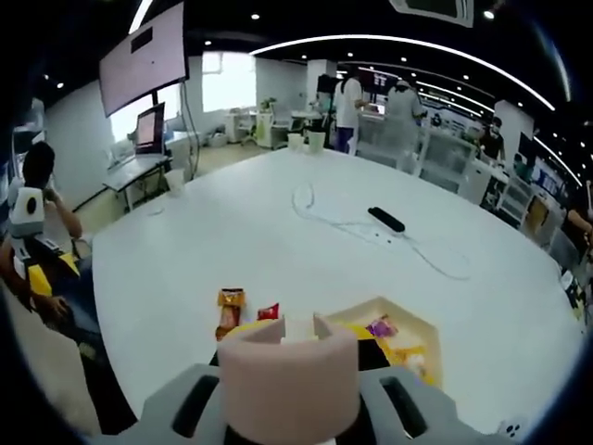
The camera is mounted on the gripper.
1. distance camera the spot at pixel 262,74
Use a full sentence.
Along the camera's viewing axis, the spot at pixel 262,74 is 406cm out.
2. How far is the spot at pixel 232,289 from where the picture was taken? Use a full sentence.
Relative to the camera, the spot at pixel 232,289 sits at a depth of 29cm.
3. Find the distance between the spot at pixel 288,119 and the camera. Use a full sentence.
The range from the camera to the spot at pixel 288,119 is 322cm.
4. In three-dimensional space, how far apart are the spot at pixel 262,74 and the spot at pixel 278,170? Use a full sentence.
The vector from the spot at pixel 262,74 to the spot at pixel 278,170 has a length of 526cm.
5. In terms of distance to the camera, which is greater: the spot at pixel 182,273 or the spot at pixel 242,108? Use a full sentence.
Ranking the spot at pixel 182,273 and the spot at pixel 242,108 by depth, the farther comes out as the spot at pixel 242,108.
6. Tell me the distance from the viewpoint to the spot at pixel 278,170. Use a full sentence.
The distance between the lens and the spot at pixel 278,170 is 76cm.
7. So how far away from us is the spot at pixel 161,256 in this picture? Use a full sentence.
The estimated depth of the spot at pixel 161,256 from the camera is 36cm.
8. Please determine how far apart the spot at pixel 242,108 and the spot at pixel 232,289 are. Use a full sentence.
The Euclidean distance from the spot at pixel 242,108 to the spot at pixel 232,289 measures 477cm.
